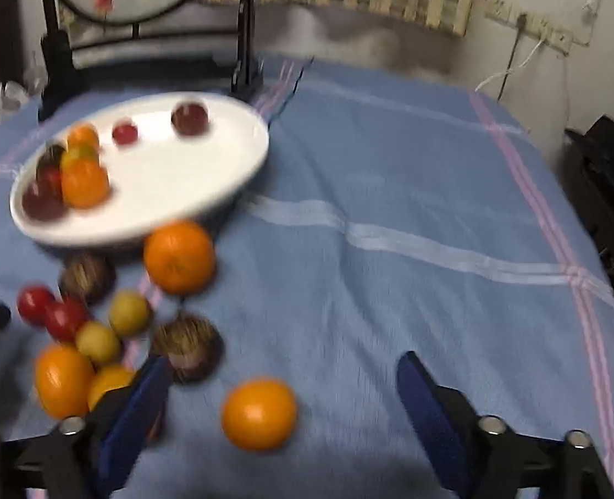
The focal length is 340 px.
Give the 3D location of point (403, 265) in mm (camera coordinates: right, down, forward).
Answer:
(72, 11, 245)

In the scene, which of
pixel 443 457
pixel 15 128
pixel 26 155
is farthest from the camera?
pixel 15 128

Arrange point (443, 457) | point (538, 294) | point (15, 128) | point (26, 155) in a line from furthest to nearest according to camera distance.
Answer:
point (15, 128) > point (26, 155) > point (538, 294) > point (443, 457)

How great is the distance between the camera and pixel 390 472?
0.142m

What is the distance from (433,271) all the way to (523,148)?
1.088ft

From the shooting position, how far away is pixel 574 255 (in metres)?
0.257

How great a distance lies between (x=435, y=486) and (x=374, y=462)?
0.037 meters

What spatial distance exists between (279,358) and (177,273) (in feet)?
0.256

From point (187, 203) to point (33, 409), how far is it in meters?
0.195

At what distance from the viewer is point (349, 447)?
0.499ft

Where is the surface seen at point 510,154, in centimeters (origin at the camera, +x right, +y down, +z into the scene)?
(28.3, -13.4, 39.6)

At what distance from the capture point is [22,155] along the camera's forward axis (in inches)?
12.54

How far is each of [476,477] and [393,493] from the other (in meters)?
0.114

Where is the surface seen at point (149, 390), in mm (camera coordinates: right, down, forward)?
(-44, 40, 82)

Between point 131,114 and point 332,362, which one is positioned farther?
point 131,114

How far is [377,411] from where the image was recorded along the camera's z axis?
167mm

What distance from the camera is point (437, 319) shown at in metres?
0.215

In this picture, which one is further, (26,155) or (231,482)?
(26,155)

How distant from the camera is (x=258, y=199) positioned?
0.924 ft

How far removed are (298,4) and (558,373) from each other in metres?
1.120

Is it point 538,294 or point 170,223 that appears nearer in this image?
point 170,223

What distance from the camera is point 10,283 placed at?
19.3cm

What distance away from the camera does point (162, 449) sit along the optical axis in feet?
0.459
